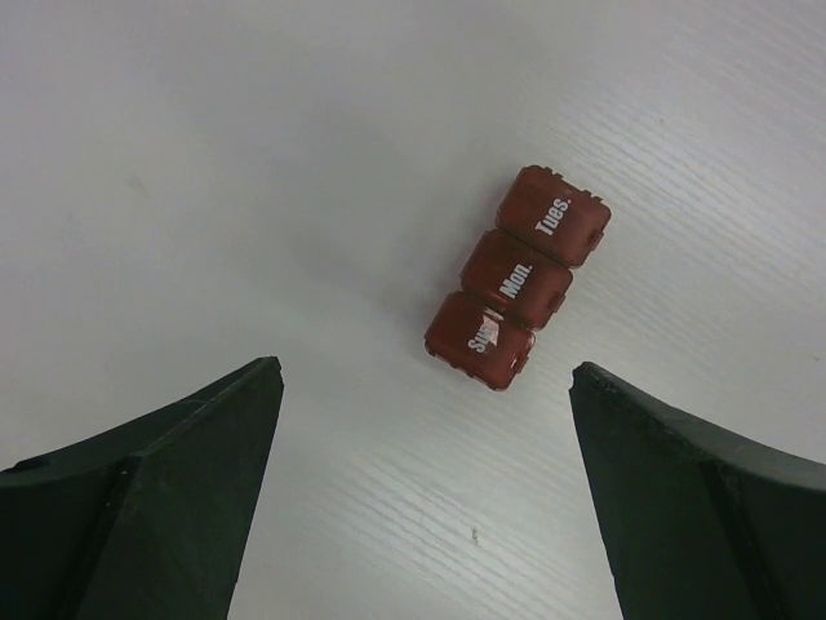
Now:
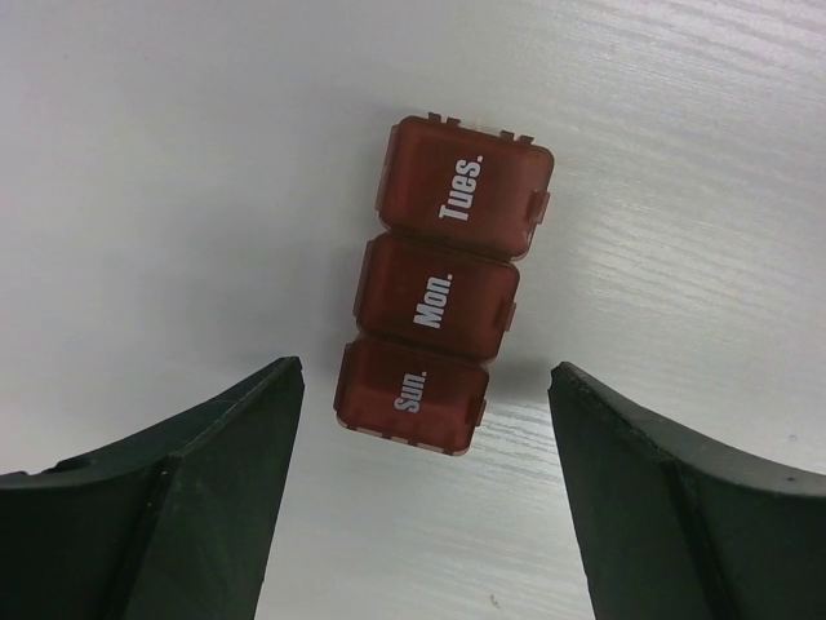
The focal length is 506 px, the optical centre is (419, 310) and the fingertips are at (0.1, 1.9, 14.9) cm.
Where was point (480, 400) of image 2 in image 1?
[524, 356]
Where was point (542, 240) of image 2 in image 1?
[593, 260]
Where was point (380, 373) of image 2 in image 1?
[464, 319]
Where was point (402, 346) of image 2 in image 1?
[485, 304]
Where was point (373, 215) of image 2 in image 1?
[493, 216]
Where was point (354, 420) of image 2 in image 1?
[435, 349]
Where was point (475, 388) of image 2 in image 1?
[524, 346]
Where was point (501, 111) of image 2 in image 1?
[589, 179]
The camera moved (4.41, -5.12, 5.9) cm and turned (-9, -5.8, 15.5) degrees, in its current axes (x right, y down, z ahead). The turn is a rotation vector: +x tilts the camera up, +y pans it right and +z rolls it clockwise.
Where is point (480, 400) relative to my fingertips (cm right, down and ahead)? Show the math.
In image 1: (524, 356)
Lens distortion: small
Without the rotation = (524, 356) rotated by (9, 5.8, -15.5) degrees = (577, 240)
Shift in y = 240 - 400 = -160 px
Pixels from centre = 240 - 310 = -70 px
Depth = (focal length * move down - pixels from centre * move ahead) / shift = (506 * (-5.12) - (-70) * 5.9) / (-160) = (-2590.72 - (-413)) / (-160) = -2177.72 / (-160) = 13.6 cm
Right of the camera = (x - centre x) * depth / focal length = (480 - 419) * 13.6 / 506 = 1.6 cm
Down from the camera = (y - centre y) * depth / focal length = (400 - 310) * 13.6 / 506 = 2.4 cm
Offset = (right, down, depth) - fingertips = (1.6, 2.4, 13.6) - (0.1, 1.9, 14.9) = (1.5, 0.5, -1.3) cm
Between the fingers? yes
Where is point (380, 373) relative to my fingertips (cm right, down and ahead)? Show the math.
In image 1: (464, 319)
Lens distortion: small
Without the rotation = (464, 319) rotated by (9, 5.8, -15.5) degrees = (506, 220)
Shift in y = 220 - 373 = -153 px
Pixels from centre = 220 - 310 = -90 px
Depth = (focal length * move down - pixels from centre * move ahead) / shift = (506 * (-5.12) - (-90) * 5.9) / (-153) = (-2590.72 - (-531)) / (-153) = -2059.72 / (-153) = 13.5 cm
Right of the camera = (x - centre x) * depth / focal length = (380 - 419) * 13.5 / 506 = -1.0 cm
Down from the camera = (y - centre y) * depth / focal length = (373 - 310) * 13.5 / 506 = 1.7 cm
Offset = (right, down, depth) - fingertips = (-1.0, 1.7, 13.5) - (0.1, 1.9, 14.9) = (-1.1, -0.2, -1.4) cm
Between the fingers? maybe
